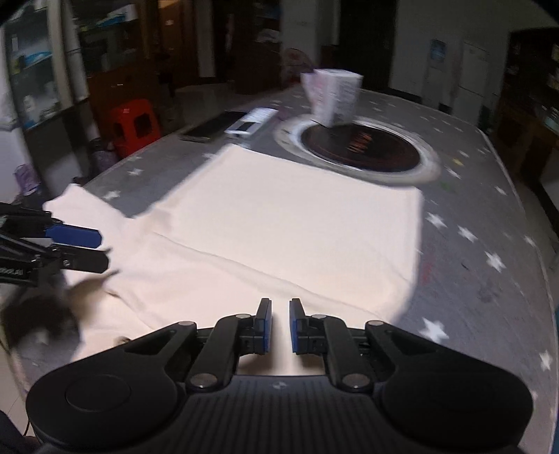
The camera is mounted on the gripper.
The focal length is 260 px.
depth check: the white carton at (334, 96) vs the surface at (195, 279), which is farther The white carton at (334, 96).
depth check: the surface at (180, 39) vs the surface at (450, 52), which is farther The surface at (180, 39).
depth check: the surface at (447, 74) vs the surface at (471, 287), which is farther The surface at (447, 74).
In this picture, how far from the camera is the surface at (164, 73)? 10.7ft.
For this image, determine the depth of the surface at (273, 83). 11.5ft.
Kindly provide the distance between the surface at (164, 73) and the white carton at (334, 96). 13.8ft.
